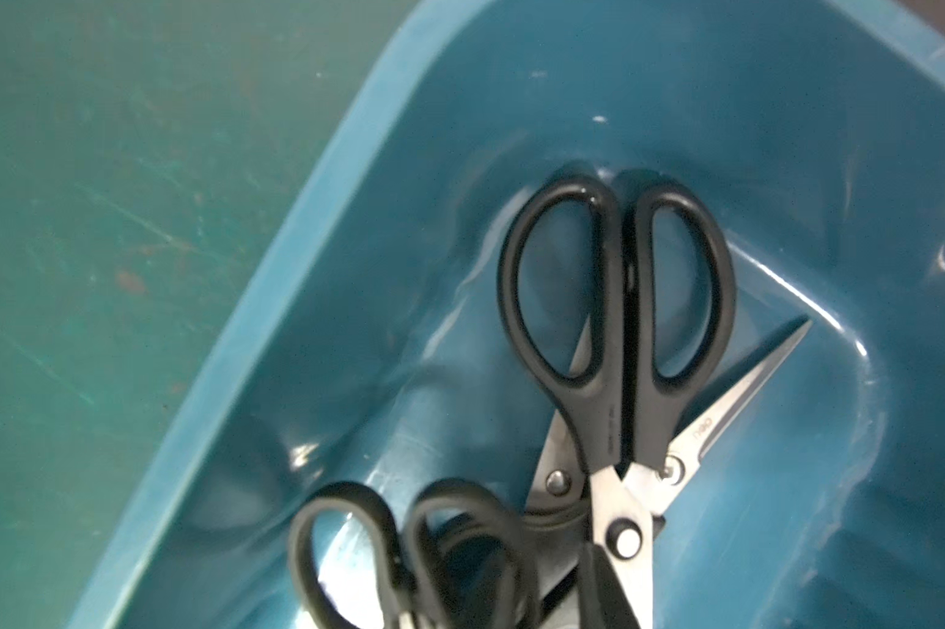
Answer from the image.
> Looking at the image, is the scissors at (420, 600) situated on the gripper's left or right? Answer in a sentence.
The lateral correction needed for the scissors at (420, 600) is to the left.
